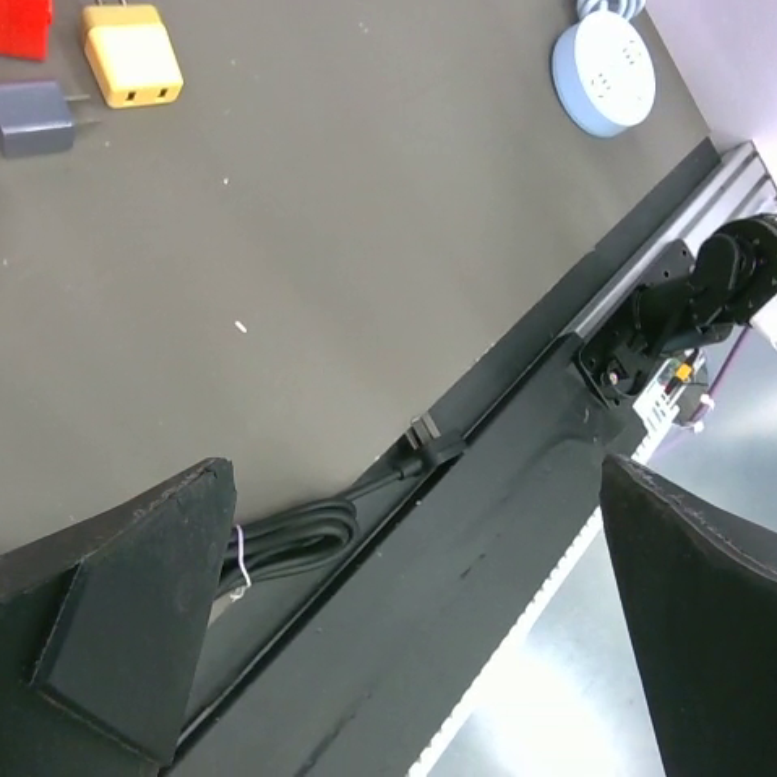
Operator: Would sliding the yellow plug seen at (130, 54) a little rightward in the image bring it nearer to the red socket block seen at (4, 26)?
Robot: No
Operator: Were the wrist camera rolled upside down about its lens axis, would the yellow plug show up to the right or left of the red socket block seen at (4, 26)?
Robot: Left
